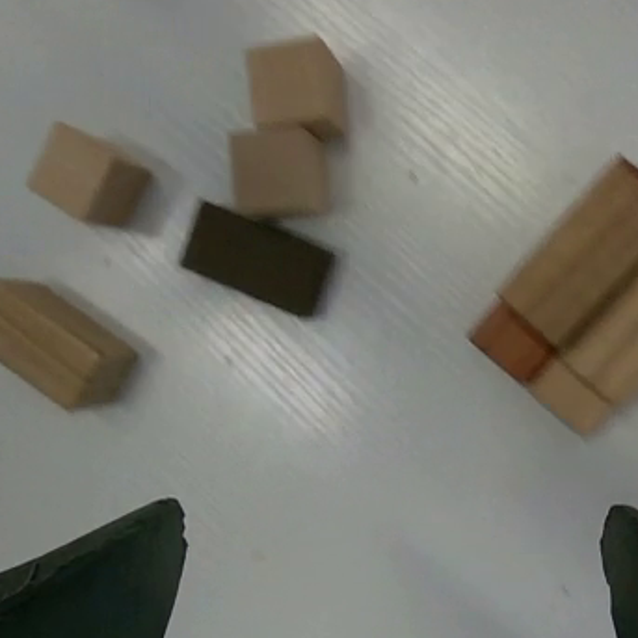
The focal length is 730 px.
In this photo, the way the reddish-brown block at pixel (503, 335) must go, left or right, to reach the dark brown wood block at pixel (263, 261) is left.
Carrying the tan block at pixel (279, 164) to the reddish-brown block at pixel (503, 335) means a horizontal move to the right in the frame.
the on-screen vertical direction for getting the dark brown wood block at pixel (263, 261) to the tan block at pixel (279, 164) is up
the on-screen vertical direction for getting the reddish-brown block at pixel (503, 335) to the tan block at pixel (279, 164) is up
